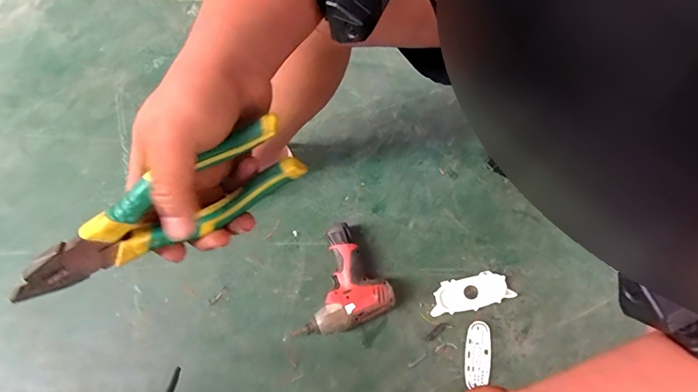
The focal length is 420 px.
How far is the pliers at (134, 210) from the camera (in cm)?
27.3
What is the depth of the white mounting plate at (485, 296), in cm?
75.9
